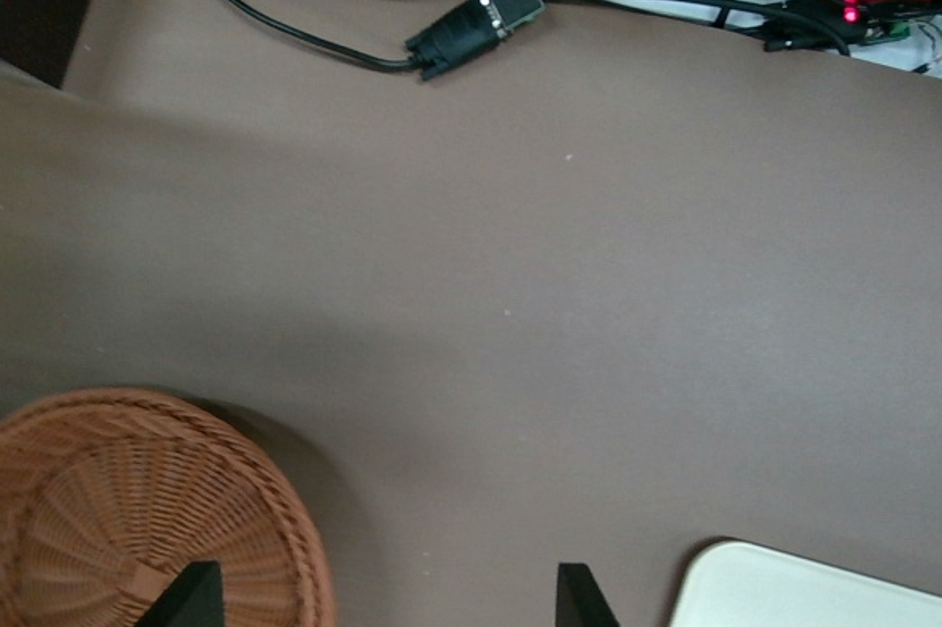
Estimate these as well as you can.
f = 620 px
Operator: Along the approach axis only, how far from the fingertips to the basket at (119,545)? Round it. Write numbers in words.
Robot: twenty-seven centimetres
Operator: In the gripper's camera frame: up or down to point at the tray at (814,605)?
Robot: down
Operator: Would a 57 centimetres advance of the TCP along its approach vector fall short of the tray at (814,605)? (yes/no)
Robot: no
Operator: Does the end effector have to travel left to line up with the basket at (119,545)? (yes/no)
Robot: yes
Operator: How far left or right of the fingertips is the tray at (814,605)? Round it. Write numbers in words.
Robot: right by twenty-seven centimetres
